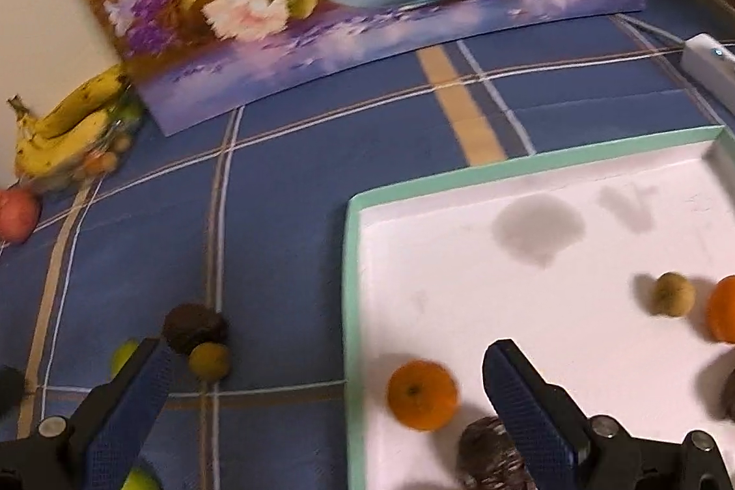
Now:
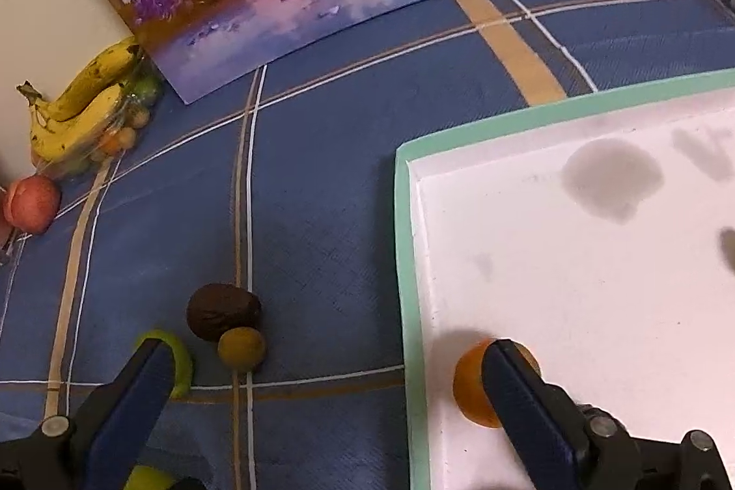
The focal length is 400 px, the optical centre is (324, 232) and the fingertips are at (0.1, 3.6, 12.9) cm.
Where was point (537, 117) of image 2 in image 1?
[476, 175]
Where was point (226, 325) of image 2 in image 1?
[197, 341]
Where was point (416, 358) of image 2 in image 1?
[356, 375]
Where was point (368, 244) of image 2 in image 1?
[321, 278]
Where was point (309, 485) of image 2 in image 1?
[264, 481]
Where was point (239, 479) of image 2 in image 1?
[204, 476]
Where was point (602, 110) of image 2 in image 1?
[536, 170]
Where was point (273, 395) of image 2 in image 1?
[236, 402]
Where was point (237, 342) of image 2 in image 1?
[207, 356]
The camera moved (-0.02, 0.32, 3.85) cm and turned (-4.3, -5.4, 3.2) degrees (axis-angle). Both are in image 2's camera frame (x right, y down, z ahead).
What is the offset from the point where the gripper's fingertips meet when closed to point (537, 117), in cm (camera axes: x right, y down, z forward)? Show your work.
Same point in image 1: (476, 175)
Lens distortion: too large to triangulate
Depth by eye ≈ 17.9 cm
Right of the camera ≈ 11.0 cm
Down from the camera ≈ -5.9 cm
From the fingertips = (right, down, depth) - fingertips = (11.0, -5.9, 17.9) - (0.1, 3.6, 12.9) = (10.9, -9.5, 5.0) cm
Is that point where the fingertips would close? no
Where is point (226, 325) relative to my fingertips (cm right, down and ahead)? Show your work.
Same point in image 1: (197, 341)
Lens distortion: too large to triangulate
Depth by eye ≈ 21.1 cm
Right of the camera ≈ -5.4 cm
Down from the camera ≈ 5.1 cm
From the fingertips = (right, down, depth) - fingertips = (-5.4, 5.1, 21.1) - (0.1, 3.6, 12.9) = (-5.5, 1.5, 8.2) cm
Is that point where the fingertips would close? no
